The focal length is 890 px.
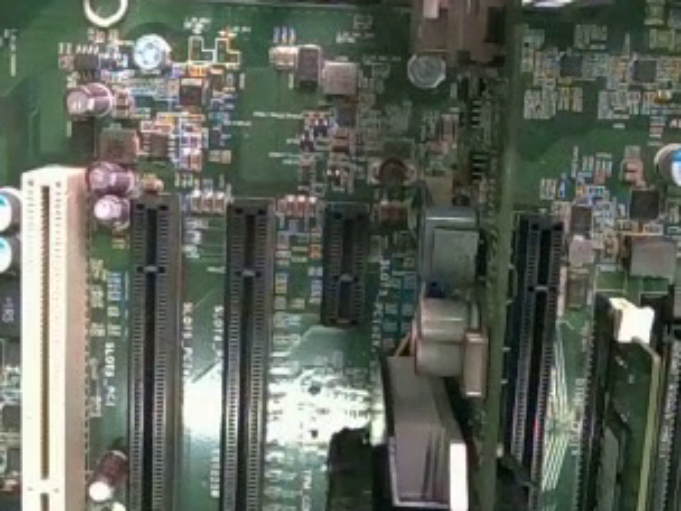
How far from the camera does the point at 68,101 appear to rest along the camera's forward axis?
7.08 inches

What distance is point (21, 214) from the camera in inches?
7.47

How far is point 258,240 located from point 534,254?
0.194ft

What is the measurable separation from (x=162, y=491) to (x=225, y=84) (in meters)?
0.092

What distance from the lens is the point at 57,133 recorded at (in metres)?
0.191

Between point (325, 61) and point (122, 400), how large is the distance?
88 mm

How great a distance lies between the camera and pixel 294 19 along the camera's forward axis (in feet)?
0.606

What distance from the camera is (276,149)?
0.624 ft

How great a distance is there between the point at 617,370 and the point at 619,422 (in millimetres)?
11

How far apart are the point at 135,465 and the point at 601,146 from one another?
0.125 metres

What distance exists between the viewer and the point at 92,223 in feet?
0.631

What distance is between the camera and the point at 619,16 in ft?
0.598

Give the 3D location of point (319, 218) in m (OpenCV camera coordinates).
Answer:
(-0.004, -0.008, 0.193)

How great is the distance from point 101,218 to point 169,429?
0.051 m

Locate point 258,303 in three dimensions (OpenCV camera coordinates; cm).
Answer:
(-1.8, 1.0, 19.6)

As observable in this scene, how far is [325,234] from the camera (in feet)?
0.623

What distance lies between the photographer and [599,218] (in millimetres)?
191

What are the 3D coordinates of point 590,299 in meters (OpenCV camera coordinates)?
(0.055, 0.009, 0.194)
